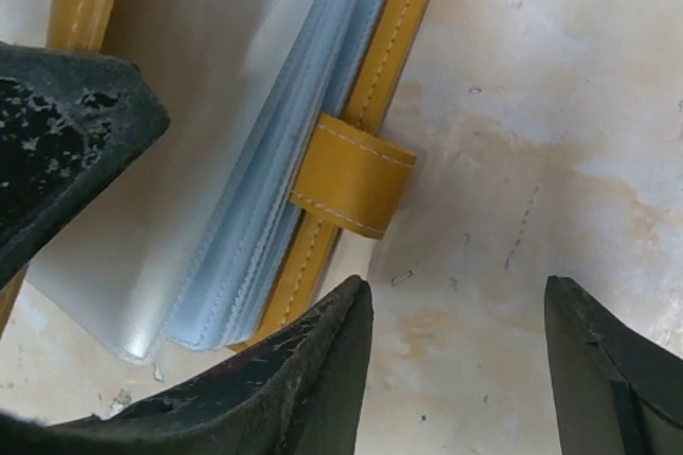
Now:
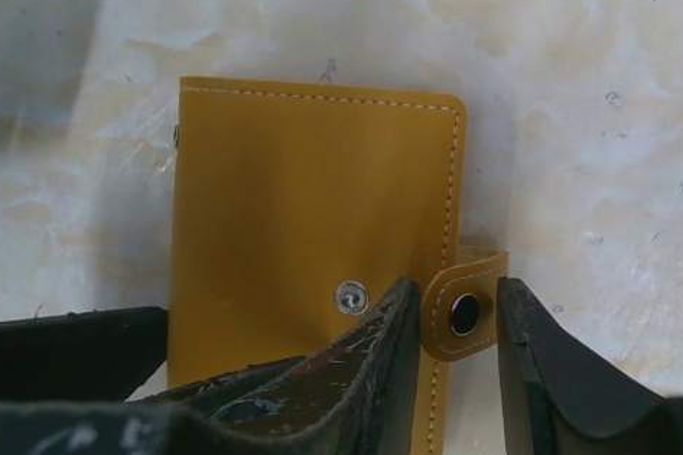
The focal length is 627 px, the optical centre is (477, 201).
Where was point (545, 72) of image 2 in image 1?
out of view
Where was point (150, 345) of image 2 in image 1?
moved
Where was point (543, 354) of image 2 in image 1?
on the gripper
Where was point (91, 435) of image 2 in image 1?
on the gripper
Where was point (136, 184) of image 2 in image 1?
out of view
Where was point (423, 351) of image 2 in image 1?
moved
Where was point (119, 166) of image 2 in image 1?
out of view
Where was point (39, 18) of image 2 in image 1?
out of view
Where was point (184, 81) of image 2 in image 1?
out of view
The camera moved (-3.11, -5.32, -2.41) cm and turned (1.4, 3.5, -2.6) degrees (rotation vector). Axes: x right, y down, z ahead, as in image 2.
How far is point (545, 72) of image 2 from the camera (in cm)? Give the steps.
Match in image 1: out of view, so can't triangulate
Estimated depth ≈ 17.0 cm
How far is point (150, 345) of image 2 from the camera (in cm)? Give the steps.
Match in image 1: it moved, so can't triangulate
Estimated depth ≈ 16.7 cm
